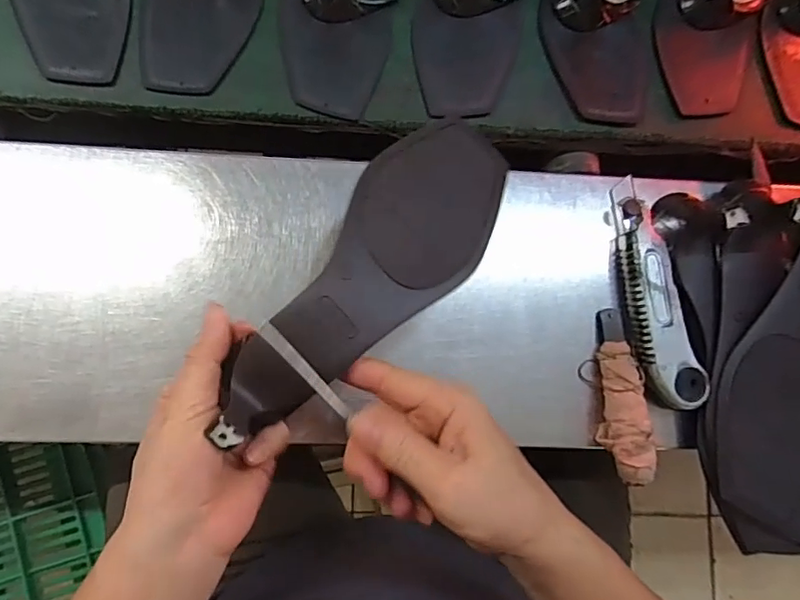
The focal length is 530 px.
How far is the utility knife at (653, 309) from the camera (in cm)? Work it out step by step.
Edges: (615, 184), (687, 411)
Physical size across the line of sight ≈ 16.6 cm
Apparent size = √((687 - 615)² + (411 - 184)²) = 238 px
Depth = focal length · physical size / apparent size = 530 · 16.6 / 238 = 37.0 cm
